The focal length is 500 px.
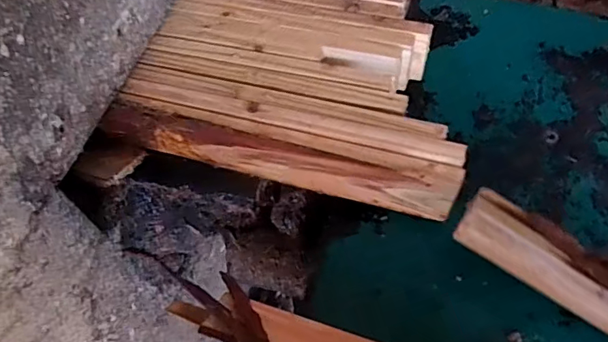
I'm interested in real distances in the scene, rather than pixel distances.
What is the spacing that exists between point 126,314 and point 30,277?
202mm

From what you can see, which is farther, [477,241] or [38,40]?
[477,241]

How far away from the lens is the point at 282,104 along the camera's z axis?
0.514 metres

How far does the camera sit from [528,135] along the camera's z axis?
0.592m

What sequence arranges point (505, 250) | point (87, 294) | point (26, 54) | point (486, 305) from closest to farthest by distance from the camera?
point (26, 54) → point (505, 250) → point (486, 305) → point (87, 294)

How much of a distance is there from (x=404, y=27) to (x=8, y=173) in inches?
16.66

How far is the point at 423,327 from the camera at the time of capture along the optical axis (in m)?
0.485

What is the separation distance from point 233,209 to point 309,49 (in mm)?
199

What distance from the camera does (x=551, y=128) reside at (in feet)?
1.948

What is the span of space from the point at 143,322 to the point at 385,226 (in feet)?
1.217

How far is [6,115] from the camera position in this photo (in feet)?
1.251

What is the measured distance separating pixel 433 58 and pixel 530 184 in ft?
0.696

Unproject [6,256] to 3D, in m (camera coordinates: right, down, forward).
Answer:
(-0.246, 0.071, 0.412)

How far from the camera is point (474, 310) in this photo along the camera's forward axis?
0.488 meters

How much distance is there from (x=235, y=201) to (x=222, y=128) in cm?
9.4

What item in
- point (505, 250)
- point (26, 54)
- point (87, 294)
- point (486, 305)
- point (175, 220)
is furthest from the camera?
point (175, 220)

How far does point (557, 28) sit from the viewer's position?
0.685 m

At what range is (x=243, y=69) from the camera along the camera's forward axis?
0.540 m

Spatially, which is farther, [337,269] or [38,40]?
[337,269]

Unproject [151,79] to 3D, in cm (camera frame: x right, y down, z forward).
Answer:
(-16.5, -9.9, 53.9)

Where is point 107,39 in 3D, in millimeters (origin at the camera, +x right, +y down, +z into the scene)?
(-190, -127, 480)

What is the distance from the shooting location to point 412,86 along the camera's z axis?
0.634 meters
